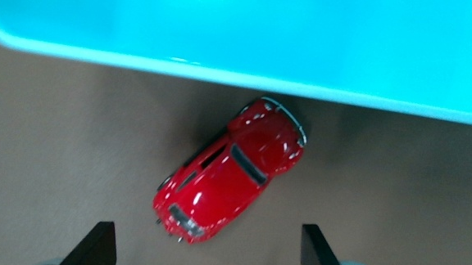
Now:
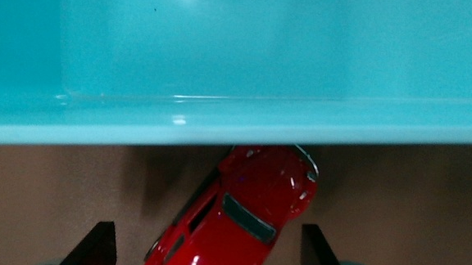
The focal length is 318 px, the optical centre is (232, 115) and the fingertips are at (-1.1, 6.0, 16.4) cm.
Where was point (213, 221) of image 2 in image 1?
[220, 164]
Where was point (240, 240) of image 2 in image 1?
[240, 180]
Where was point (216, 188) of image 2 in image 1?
[226, 139]
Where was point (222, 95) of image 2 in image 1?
[244, 60]
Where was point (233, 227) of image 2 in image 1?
[237, 169]
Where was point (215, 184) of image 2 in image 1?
[225, 137]
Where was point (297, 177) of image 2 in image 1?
[289, 142]
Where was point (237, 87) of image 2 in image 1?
[257, 58]
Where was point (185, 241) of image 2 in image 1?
[196, 176]
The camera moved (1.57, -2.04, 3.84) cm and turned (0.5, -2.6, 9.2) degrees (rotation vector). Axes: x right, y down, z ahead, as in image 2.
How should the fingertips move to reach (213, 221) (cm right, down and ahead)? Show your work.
In image 1: (220, 164)
Lens distortion: small
Without the rotation = (220, 164) rotated by (-0.5, 2.6, -9.2) degrees = (243, 167)
Parallax in y = 167 - 221 = -54 px
Pixels from centre = 167 - 115 = 52 px
Depth = (focal length × move down - pixels from centre × move ahead) / parallax = (318 × (-2.04) - 52 × 3.84) / (-54) = (-648.72 - 199.68) / (-54) = -848.4 / (-54) = 15.7 cm
Right of the camera = (x - centre x) × depth / focal length = (213 - 232) × 15.7 / 318 = -0.9 cm
Down from the camera = (y - centre y) × depth / focal length = (221 - 115) × 15.7 / 318 = 5.2 cm
From the fingertips = (right, down, depth) - fingertips = (-0.9, 5.2, 15.7) - (-1.1, 6.0, 16.4) = (0.2, -0.8, -0.7) cm
Would closing now pinch that exact spot? yes
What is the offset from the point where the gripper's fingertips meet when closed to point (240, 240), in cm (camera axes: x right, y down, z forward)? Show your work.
In image 1: (240, 180)
Lens distortion: small
Without the rotation = (240, 180) rotated by (-0.5, 2.6, -9.2) degrees = (265, 180)
Parallax in y = 180 - 240 = -60 px
Pixels from centre = 180 - 115 = 65 px
Depth = (focal length × move down - pixels from centre × move ahead) / parallax = (318 × (-2.04) - 65 × 3.84) / (-60) = (-648.72 - 249.6) / (-60) = -898.32 / (-60) = 15.0 cm
Right of the camera = (x - centre x) × depth / focal length = (240 - 232) × 15.0 / 318 = 0.4 cm
Down from the camera = (y - centre y) × depth / focal length = (240 - 115) × 15.0 / 318 = 5.9 cm
From the fingertips = (right, down, depth) - fingertips = (0.4, 5.9, 15.0) - (-1.1, 6.0, 16.4) = (1.5, -0.1, -1.4) cm
Would closing now pinch that exact spot? yes
